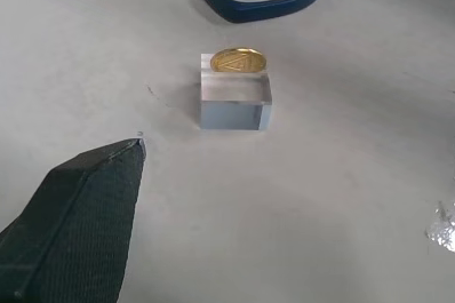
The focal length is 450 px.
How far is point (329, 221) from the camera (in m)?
0.168
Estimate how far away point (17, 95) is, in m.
0.189
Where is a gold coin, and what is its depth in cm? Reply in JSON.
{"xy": [239, 61], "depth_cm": 20.4}
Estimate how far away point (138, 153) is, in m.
0.099
